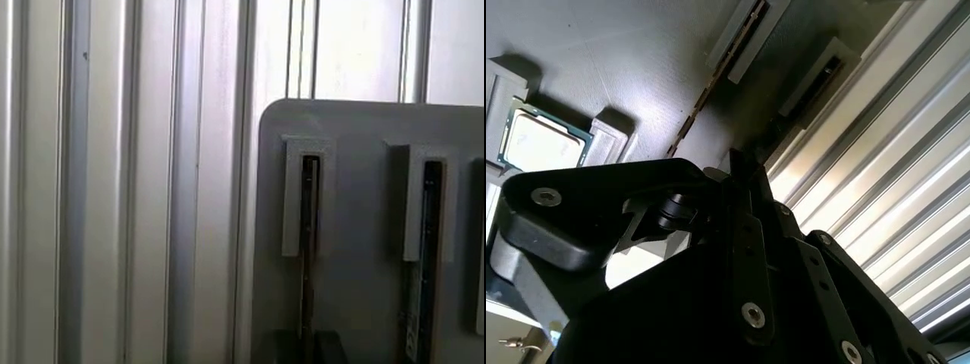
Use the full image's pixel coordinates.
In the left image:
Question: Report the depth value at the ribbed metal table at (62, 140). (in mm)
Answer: I'd estimate 177mm.

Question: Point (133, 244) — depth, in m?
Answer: Maybe 0.176m.

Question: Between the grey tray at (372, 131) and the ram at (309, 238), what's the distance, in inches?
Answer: I get 1.6in.

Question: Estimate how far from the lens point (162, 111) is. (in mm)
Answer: Around 174mm.

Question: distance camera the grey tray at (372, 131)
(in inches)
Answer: I'd estimate 6.4in.

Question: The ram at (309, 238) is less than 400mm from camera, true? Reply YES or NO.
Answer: YES

